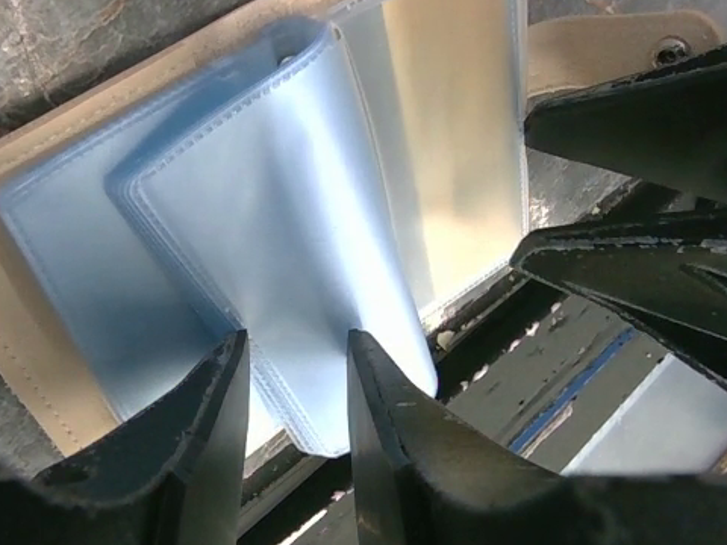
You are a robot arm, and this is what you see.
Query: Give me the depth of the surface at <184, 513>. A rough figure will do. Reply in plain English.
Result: Looks like 63 millimeters.
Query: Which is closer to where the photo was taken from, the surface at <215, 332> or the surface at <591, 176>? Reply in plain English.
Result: The surface at <215, 332> is closest.
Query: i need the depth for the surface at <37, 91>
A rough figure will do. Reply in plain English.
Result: About 106 millimeters from the camera.
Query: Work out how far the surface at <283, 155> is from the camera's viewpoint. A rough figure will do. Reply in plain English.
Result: Looks like 131 millimeters.
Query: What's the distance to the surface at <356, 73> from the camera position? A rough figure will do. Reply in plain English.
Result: It's about 147 millimeters away.
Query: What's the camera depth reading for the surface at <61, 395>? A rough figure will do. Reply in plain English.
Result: Somewhere near 127 millimeters.
